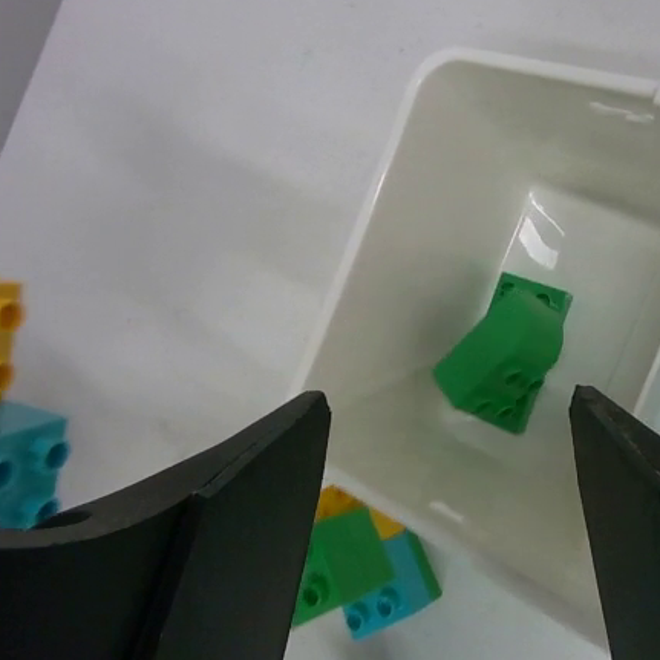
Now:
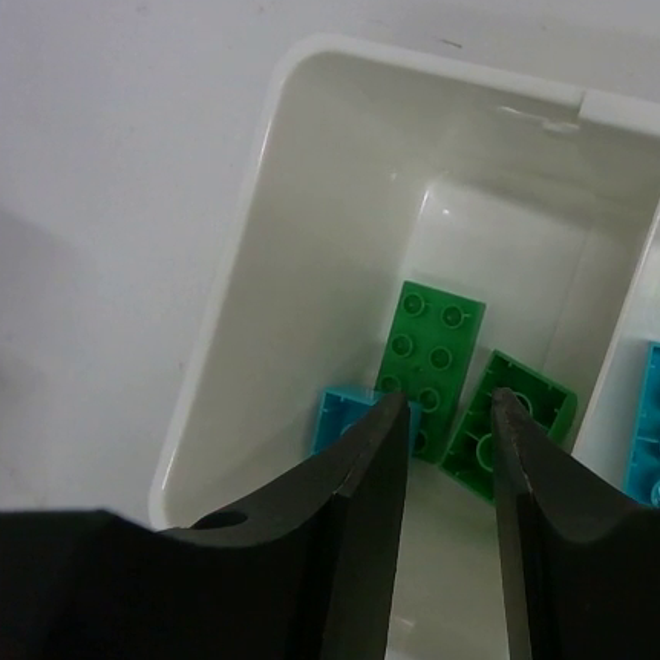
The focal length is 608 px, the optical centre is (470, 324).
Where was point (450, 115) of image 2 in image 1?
[550, 115]
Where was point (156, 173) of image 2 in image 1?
[302, 182]
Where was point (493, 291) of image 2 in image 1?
[580, 285]
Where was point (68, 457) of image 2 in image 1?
[206, 416]
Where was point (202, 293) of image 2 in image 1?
[330, 281]
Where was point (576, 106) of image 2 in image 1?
[651, 95]
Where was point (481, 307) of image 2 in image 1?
[568, 297]
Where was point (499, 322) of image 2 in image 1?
[584, 314]
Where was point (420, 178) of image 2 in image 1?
[522, 179]
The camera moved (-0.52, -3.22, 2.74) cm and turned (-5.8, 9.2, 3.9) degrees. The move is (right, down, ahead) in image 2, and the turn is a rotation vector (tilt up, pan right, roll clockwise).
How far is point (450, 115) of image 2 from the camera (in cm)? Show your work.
Match in image 1: (550, 115)
Lens distortion: small
With the camera's turn undone = (550, 115) rotated by (5.8, -9.2, -3.9) degrees = (436, 43)
Disparity in y = 43 − 115 = -72 px
Pixels from centre = 43 − 324 = -281 px
Depth = (focal length × move down − pixels from centre × move ahead) ÷ disparity = (608 × (-3.22) − (-281) × 2.74) ÷ (-72) = (-1957.76 − (-769.94)) ÷ (-72) = -1187.82 ÷ (-72) = 16.5 cm
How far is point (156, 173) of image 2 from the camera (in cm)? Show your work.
Match in image 1: (302, 182)
Lens distortion: small
With the camera's turn undone = (302, 182) rotated by (5.8, -9.2, -3.9) degrees = (171, 120)
Disparity in y = 120 − 173 = -53 px
Pixels from centre = 120 − 324 = -204 px
Depth = (focal length × move down − pixels from centre × move ahead) ÷ disparity = (608 × (-3.22) − (-204) × 2.74) ÷ (-53) = (-1957.76 − (-558.96)) ÷ (-53) = -1398.8 ÷ (-53) = 26.4 cm
